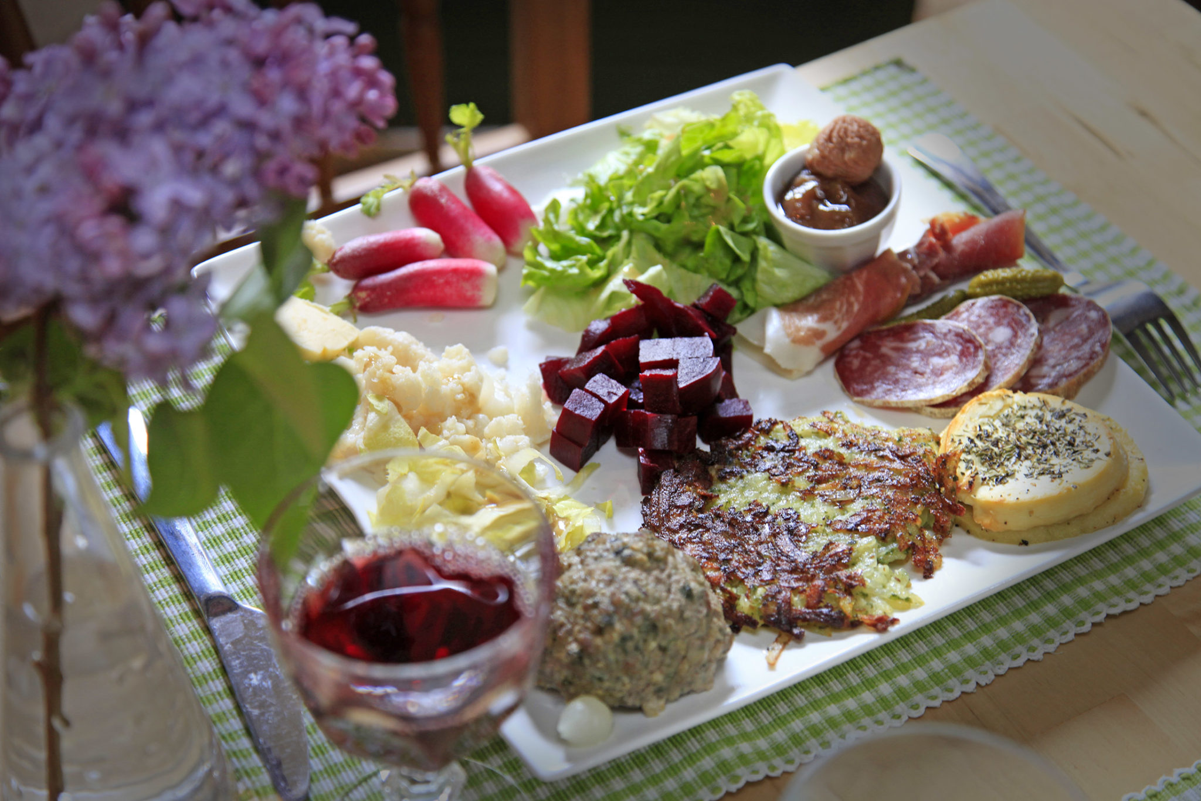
<question>the depth at the potato pancake (inches)? Round it.</question>
<answer>20</answer>
<question>the depth at the radish at [490, 186] (inches)? Round it.</question>
<answer>25</answer>
<question>the depth at the prosciutto slice at [883, 288] (inches)? Round it.</question>
<answer>24</answer>
